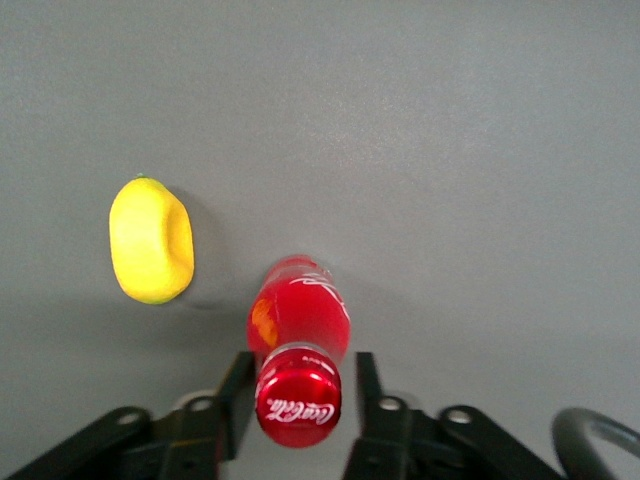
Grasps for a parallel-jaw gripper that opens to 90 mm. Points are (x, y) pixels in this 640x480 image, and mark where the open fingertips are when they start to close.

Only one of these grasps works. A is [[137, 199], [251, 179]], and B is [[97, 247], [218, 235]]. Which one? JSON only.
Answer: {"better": "B", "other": "finger_hits_object"}

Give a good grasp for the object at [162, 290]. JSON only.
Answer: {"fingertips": [[100, 251], [213, 228]]}

